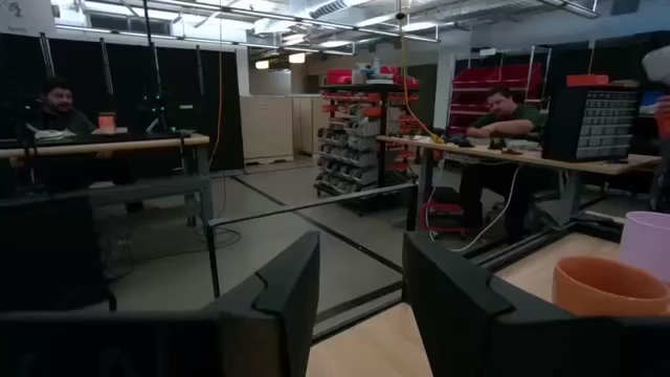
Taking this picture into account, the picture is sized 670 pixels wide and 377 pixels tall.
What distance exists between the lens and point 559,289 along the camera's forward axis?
33.5cm

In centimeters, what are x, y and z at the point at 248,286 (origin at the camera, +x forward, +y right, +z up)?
(6.9, -1.8, -1.9)

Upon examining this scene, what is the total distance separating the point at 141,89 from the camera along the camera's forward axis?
3399 mm

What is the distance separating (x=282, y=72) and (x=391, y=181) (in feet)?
8.91

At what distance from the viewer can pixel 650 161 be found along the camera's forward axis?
2072 mm

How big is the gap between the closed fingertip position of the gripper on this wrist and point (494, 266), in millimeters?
495

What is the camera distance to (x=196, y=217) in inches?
121.47

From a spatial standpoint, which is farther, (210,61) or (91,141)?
(210,61)

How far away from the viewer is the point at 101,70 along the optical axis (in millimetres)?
3194

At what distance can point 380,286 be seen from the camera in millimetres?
2301

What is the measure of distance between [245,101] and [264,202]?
5.981 feet

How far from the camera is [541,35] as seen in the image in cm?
502.4

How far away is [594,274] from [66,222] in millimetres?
2144

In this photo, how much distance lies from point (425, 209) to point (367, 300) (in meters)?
1.37

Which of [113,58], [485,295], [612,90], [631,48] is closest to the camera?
[485,295]

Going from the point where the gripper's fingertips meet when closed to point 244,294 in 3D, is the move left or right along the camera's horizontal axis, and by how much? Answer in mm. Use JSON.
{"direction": "left", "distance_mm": 28}

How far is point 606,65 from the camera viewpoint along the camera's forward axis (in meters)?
4.60

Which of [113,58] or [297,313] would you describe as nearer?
[297,313]

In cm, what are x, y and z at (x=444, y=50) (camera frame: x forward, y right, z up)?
(542.0, 172.0, 227.1)

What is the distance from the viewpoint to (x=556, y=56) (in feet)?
16.12

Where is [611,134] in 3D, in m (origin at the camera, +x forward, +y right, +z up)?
(2.069, 1.694, 0.356)

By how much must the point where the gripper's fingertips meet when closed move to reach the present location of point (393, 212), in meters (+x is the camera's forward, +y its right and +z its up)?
(3.674, 0.611, -0.202)

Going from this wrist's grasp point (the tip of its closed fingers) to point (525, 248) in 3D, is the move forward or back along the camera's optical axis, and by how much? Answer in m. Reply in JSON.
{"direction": "forward", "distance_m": 0.483}

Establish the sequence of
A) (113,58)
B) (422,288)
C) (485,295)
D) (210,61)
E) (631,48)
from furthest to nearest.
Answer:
1. (631,48)
2. (210,61)
3. (113,58)
4. (422,288)
5. (485,295)

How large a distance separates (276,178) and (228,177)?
2.331ft

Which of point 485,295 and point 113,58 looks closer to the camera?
point 485,295

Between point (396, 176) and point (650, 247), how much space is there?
11.686 feet
